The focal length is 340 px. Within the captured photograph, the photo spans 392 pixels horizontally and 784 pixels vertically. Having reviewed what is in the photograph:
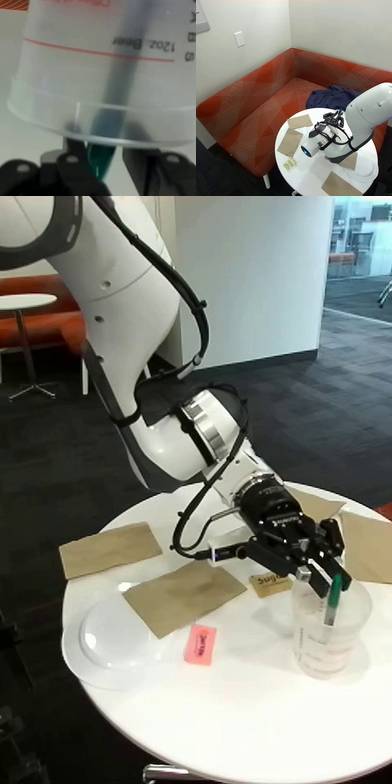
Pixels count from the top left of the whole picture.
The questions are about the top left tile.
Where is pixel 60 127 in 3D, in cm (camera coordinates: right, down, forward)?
(-1.5, 1.2, 13.5)

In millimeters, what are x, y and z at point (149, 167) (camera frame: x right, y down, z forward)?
(20, 28, 143)

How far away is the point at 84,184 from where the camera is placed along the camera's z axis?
0.105m

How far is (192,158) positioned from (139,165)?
3.427ft

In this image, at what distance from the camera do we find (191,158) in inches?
45.06

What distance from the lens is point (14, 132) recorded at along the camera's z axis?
1047 millimetres

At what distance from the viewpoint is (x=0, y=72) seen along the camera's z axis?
0.989 m

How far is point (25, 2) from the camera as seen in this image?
85.1cm

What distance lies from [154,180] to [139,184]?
0.015 meters

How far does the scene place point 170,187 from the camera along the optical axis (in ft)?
0.380

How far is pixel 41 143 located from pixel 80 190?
992mm

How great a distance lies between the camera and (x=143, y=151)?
0.486 feet

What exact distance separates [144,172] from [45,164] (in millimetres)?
43

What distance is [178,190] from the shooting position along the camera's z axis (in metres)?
0.107

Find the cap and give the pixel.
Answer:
(101, 159)
